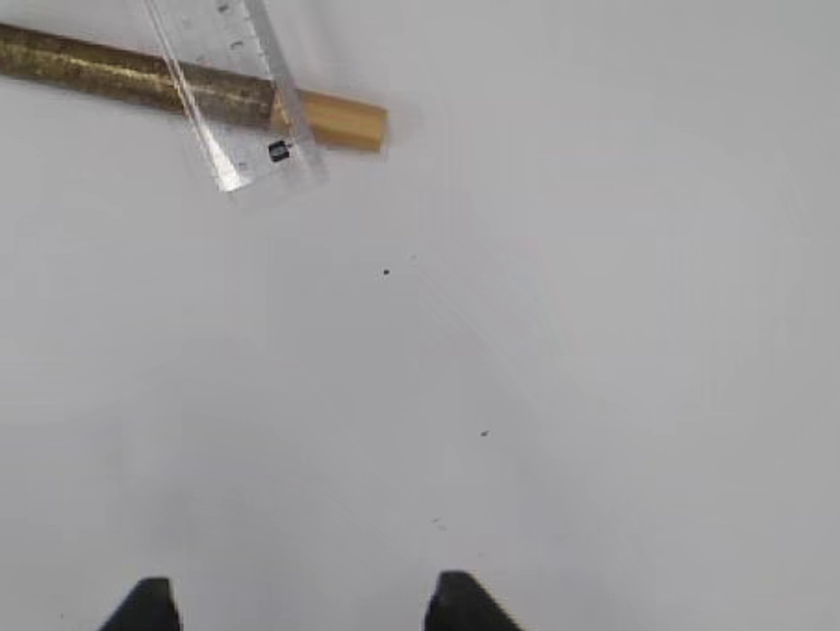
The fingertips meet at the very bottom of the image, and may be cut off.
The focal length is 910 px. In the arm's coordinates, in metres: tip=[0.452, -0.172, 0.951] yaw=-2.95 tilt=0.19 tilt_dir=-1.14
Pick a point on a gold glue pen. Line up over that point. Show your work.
Gold glue pen: pixel (136, 78)
Where the gripper would land: (309, 365)
Error right in the image ~ -0.049 m
Error up in the image ~ 0.082 m
Image right, in the arm's axes = (cos(yaw), sin(yaw)) = (cos(-2.95), sin(-2.95)) = (-0.982, -0.190)
Image up, in the arm's axes = (-sin(yaw), cos(yaw)) = (0.190, -0.982)
Move = error right * image right + error up * image up = -0.049 * (-0.982, -0.190) + 0.082 * (0.190, -0.982) = (0.064, -0.071) m
Target = tip + move = (0.452, -0.172) + (0.064, -0.071) = (0.516, -0.243) m
Distance to move = sqrt(0.064**2 + (-0.071)**2) = 0.096 m
Already lined up (within 0.02 m)? 0.096 >= 0.02, so no
